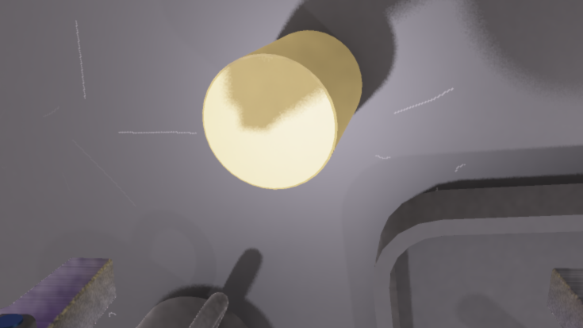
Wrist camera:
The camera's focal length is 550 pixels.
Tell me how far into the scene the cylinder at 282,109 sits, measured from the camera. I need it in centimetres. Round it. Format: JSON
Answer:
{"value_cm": 19}
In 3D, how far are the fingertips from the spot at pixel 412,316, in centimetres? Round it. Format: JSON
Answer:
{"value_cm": 18}
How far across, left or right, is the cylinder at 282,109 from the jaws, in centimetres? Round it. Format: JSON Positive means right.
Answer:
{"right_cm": -2}
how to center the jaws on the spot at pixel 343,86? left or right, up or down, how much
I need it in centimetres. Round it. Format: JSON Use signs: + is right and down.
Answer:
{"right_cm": 0, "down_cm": -3}
